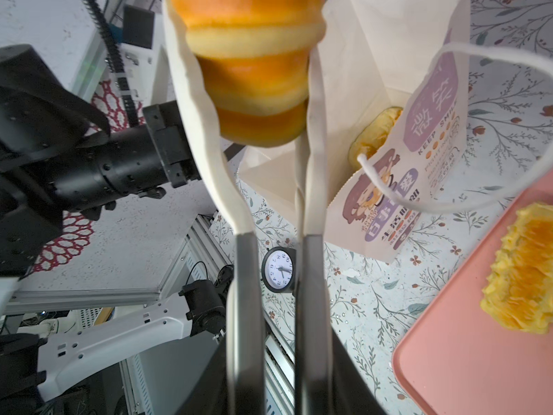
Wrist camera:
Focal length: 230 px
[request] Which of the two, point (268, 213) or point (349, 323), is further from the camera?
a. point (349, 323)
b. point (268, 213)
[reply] b
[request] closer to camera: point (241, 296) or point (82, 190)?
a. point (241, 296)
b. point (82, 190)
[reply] a
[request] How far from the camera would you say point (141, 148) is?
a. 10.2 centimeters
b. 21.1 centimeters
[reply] b
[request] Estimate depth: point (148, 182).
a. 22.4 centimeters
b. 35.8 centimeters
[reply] a
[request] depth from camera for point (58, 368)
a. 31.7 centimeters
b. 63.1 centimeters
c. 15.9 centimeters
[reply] a
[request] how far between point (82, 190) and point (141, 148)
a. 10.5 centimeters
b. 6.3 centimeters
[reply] b
